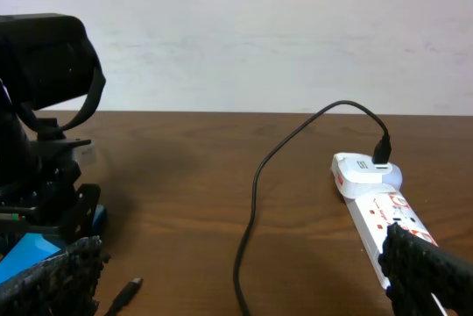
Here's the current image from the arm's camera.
Compared with the jaws, is the socket at (x=375, y=202) on the left or the right? Reply in plain English.
=> To grasp the socket at (x=375, y=202), the jaws have to slide right.
Determine if the end effector, advanced 8 cm along its pointing direction, would still be short of the socket at (x=375, y=202).
=> yes
